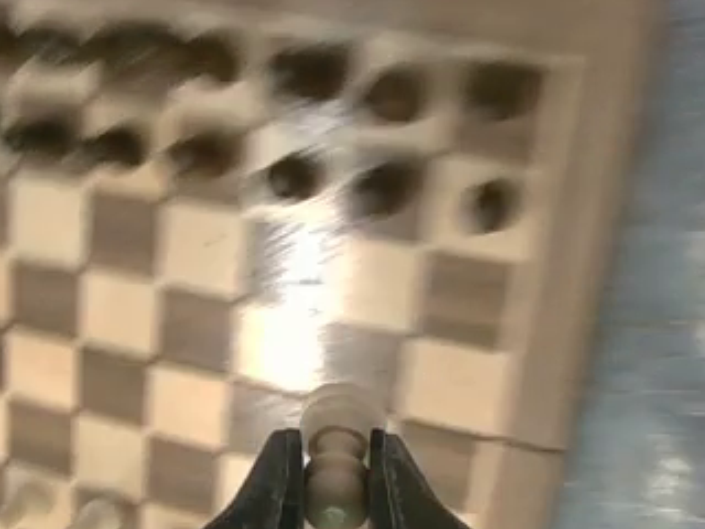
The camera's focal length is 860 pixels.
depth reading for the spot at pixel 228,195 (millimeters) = 292
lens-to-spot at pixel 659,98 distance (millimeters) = 275
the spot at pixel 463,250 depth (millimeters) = 274
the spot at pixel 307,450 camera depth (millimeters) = 146
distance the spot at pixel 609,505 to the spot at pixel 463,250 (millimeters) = 110
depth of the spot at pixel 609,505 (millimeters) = 300
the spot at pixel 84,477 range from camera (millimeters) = 327
